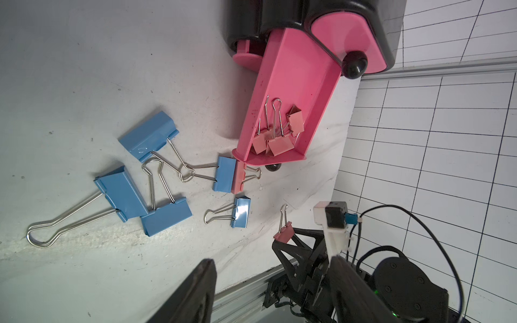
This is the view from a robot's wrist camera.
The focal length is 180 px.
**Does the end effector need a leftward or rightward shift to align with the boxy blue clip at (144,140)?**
Left

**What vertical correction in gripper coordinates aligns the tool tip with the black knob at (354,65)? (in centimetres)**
Up: 8.7 centimetres

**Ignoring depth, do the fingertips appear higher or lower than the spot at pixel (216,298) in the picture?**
Higher

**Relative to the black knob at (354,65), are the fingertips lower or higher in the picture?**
Lower

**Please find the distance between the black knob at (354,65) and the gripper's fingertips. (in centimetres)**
22.9 centimetres

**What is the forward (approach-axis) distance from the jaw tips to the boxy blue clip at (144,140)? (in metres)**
0.114 metres

